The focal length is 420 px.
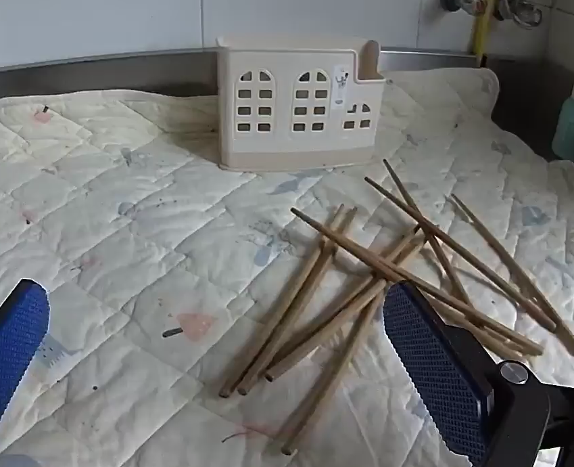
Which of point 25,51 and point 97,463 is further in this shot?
point 25,51

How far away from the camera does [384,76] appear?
1.821 ft

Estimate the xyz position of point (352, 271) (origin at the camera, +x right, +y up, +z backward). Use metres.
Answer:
(0.056, -0.032, -0.350)

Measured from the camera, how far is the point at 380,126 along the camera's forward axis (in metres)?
0.589

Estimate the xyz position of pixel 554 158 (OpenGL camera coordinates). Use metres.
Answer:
(0.450, 0.101, -0.582)

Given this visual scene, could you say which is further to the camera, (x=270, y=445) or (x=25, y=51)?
(x=25, y=51)

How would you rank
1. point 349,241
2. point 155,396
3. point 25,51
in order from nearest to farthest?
1. point 155,396
2. point 349,241
3. point 25,51

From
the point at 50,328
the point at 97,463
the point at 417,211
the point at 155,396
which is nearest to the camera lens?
the point at 97,463

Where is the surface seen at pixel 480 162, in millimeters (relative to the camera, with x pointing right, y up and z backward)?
(270, 86, -526)

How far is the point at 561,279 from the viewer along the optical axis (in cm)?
34.3

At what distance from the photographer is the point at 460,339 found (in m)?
0.090

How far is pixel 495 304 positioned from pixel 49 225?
0.412 meters

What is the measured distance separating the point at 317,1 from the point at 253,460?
53.1 centimetres

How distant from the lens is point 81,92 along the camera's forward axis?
45.7 centimetres

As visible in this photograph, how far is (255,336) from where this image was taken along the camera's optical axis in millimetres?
288

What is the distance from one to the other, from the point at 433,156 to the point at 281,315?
1.142 feet

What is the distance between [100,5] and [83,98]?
0.405ft

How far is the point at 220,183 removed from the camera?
1.455 ft

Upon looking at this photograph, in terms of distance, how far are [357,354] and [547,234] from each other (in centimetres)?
27.7

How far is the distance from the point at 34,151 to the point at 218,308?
35.0 centimetres

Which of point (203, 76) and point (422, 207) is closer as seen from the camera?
point (422, 207)

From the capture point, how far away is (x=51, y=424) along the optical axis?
0.675 ft

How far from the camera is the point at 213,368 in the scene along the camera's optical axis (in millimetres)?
262
